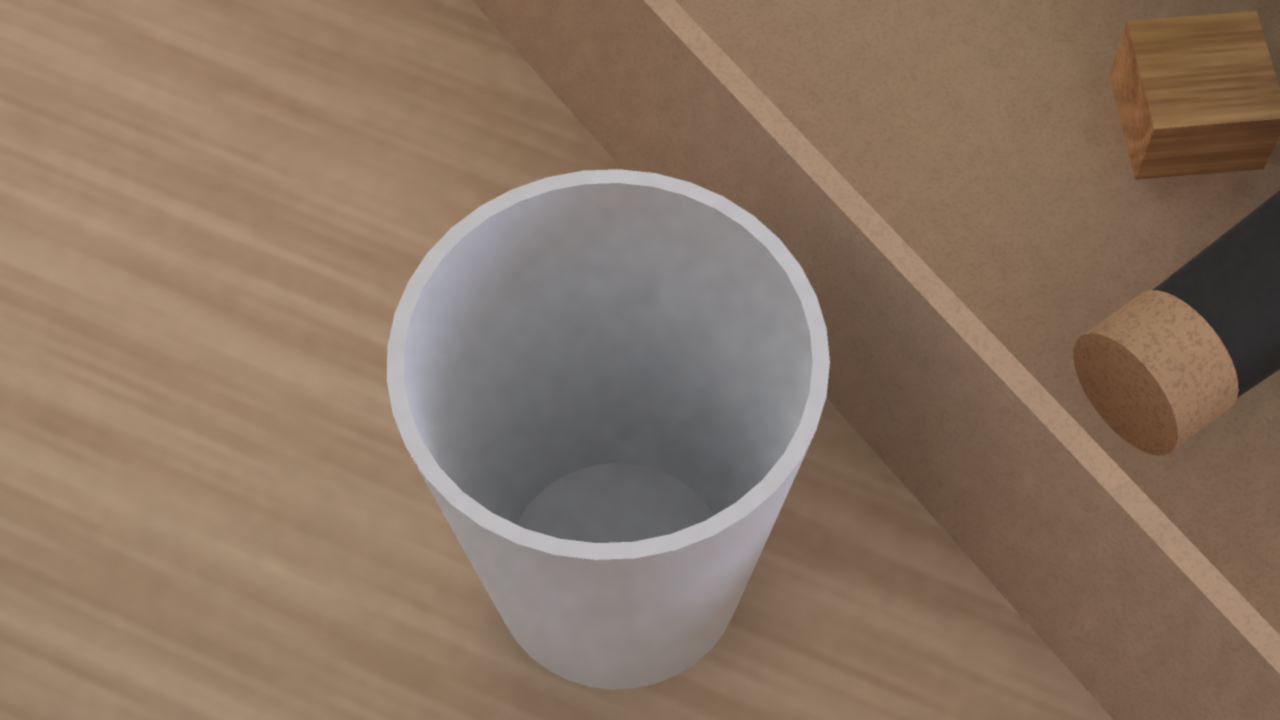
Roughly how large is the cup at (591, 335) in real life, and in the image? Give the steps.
Physical span: about 9.4 cm
Endpoints: (510, 190), (739, 599)
Apparent span = sqrt((739 - 510)^2 + (599 - 190)^2) = 469 px
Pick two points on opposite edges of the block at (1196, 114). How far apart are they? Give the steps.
Physical span: about 3.8 cm
Endpoints: (1189, 16), (1201, 173)
Apparent span = sqrt((1201 - 1189)^2 + (173 - 16)^2) = 157 px
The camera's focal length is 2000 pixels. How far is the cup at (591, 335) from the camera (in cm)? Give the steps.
Distance from the camera = focal length * physical span / apparent span = 2000 * 9.4 / 469 = 40.1 cm
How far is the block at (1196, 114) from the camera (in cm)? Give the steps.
Distance from the camera = focal length * physical span / apparent span = 2000 * 3.8 / 157 = 48.4 cm
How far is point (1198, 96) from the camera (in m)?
0.47
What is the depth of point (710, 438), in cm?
42.3
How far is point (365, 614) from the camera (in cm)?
43.5
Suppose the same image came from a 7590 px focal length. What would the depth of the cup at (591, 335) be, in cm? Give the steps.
Distance from the camera = focal length * physical span / apparent span = 7590 * 9.4 / 469 = 152.1 cm
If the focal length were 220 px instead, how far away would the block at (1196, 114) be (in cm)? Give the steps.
Distance from the camera = focal length * physical span / apparent span = 220 * 3.8 / 157 = 5.3 cm
